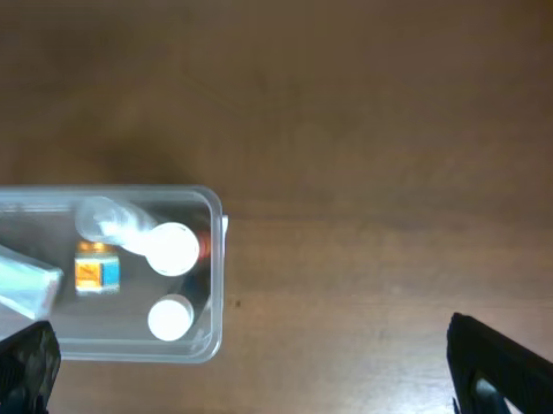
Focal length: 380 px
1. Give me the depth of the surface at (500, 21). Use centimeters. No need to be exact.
About 40 cm from the camera.
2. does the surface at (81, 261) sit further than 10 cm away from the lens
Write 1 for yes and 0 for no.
1
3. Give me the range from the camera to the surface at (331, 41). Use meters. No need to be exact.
I'd estimate 0.39 m.
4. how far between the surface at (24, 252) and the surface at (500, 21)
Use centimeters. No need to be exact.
About 55 cm.
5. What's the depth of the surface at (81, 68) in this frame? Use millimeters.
389 mm from the camera.
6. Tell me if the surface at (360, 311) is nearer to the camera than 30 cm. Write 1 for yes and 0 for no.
0
